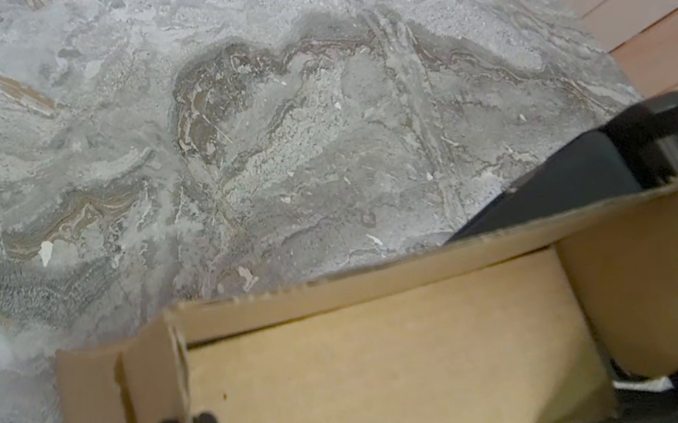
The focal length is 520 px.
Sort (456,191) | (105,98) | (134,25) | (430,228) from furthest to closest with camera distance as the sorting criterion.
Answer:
(456,191), (430,228), (134,25), (105,98)

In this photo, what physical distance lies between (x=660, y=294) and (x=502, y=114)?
34.8 centimetres

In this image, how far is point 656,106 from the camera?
7.42 inches

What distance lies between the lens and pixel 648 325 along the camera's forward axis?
17.9 cm

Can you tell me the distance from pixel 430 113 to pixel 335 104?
91 mm

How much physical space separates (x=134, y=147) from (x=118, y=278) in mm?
76

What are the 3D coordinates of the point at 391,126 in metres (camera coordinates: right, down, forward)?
(0.036, -0.062, 0.423)

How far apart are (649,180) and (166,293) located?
21.1 cm

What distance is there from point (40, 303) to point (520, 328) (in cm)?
20.8

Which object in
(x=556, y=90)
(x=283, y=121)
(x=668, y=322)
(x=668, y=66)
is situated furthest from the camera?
(x=668, y=66)

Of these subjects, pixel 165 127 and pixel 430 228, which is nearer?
pixel 165 127

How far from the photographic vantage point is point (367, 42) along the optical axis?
0.444 meters

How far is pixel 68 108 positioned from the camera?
0.279m

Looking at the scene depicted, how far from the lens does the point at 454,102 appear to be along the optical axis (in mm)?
475

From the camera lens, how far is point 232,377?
122 mm

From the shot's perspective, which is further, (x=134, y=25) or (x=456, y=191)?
(x=456, y=191)

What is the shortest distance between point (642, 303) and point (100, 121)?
0.843 ft

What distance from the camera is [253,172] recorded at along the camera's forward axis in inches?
13.34

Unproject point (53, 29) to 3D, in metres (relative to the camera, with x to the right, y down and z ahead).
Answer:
(-0.177, -0.107, 0.288)

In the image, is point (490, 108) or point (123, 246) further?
point (490, 108)

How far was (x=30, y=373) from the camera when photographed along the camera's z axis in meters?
0.229

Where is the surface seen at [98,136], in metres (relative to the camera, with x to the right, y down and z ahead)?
(-0.142, -0.040, 0.284)

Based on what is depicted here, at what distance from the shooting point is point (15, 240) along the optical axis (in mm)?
241
